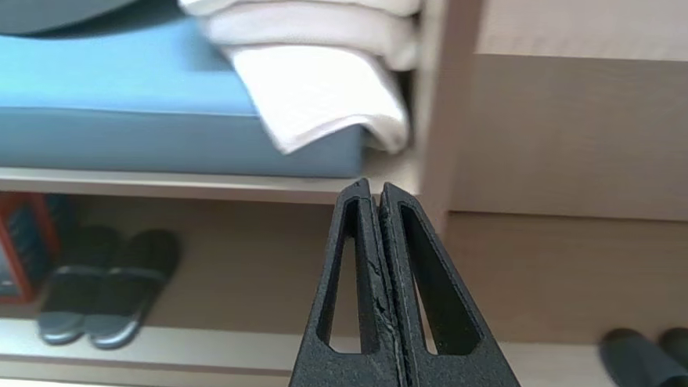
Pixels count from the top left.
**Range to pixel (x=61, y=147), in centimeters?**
59.9 centimeters

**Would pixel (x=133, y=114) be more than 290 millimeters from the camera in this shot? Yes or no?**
Yes

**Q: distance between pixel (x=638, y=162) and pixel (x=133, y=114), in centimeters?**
106.0 centimeters

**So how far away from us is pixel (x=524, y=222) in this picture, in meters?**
1.210 meters

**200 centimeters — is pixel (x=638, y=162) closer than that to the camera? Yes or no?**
Yes

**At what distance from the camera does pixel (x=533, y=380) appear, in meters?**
0.872 meters

